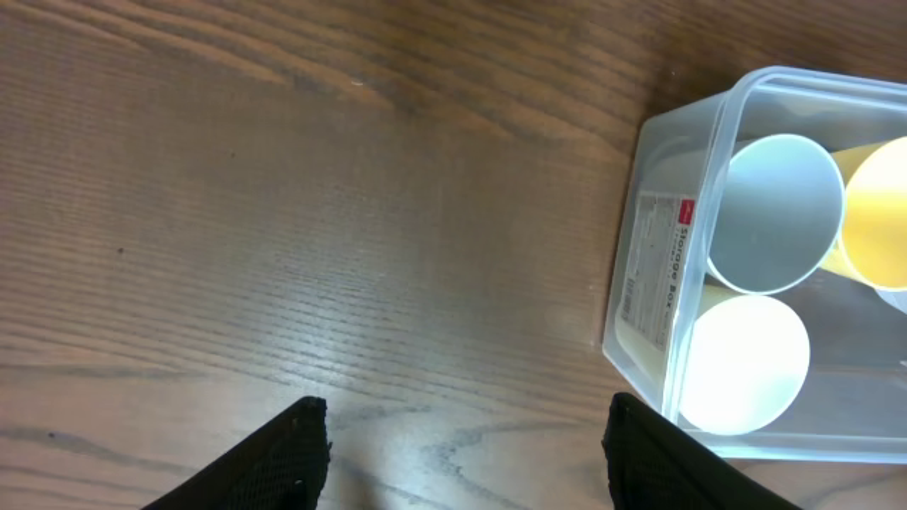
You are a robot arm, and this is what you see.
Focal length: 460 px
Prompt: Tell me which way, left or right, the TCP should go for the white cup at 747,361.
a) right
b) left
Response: a

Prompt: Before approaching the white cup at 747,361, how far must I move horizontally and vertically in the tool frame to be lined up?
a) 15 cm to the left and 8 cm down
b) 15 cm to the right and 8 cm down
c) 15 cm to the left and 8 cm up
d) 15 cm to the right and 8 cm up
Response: b

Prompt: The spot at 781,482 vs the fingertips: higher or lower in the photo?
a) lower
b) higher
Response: a

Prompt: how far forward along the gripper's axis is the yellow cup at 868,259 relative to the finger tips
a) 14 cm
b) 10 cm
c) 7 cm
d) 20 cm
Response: a

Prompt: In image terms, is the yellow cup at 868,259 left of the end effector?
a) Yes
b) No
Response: b

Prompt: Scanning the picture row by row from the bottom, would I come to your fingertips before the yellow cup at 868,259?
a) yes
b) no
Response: a

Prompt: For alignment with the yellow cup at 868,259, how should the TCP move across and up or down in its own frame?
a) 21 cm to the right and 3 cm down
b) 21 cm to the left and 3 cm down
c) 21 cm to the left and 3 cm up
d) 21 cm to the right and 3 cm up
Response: a

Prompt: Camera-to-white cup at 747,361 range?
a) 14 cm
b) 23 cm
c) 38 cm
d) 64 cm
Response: b

